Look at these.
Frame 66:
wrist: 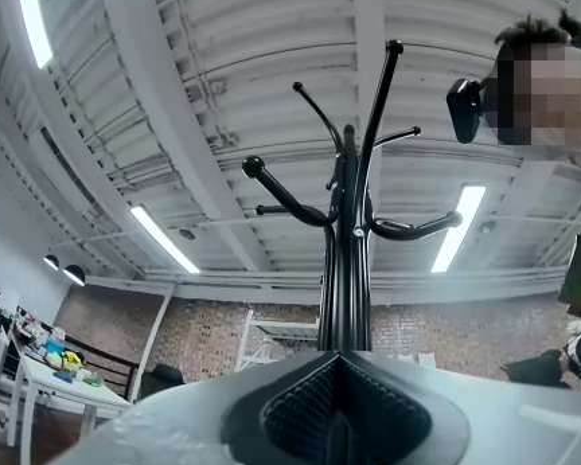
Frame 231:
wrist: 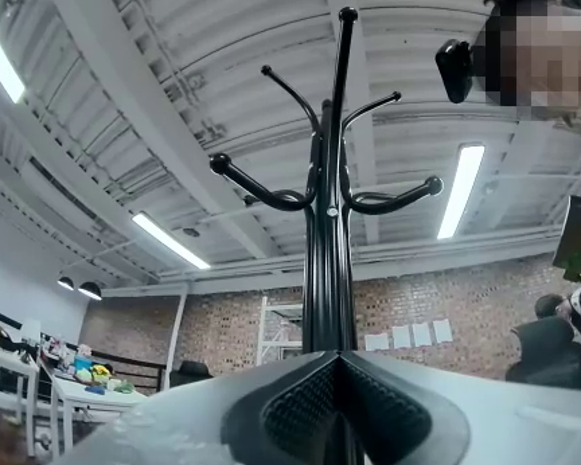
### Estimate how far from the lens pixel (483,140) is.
139 centimetres.

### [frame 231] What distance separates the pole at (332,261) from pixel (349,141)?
192 centimetres.

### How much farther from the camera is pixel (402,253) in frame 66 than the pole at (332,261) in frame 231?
233 centimetres.

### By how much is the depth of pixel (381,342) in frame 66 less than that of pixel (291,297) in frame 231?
84 centimetres.

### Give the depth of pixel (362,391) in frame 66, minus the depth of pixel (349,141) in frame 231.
-172 centimetres.

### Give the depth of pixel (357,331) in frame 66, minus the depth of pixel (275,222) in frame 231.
-282 centimetres.

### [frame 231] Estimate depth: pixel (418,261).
255 centimetres.

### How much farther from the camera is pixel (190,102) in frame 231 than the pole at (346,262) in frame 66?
148 centimetres.

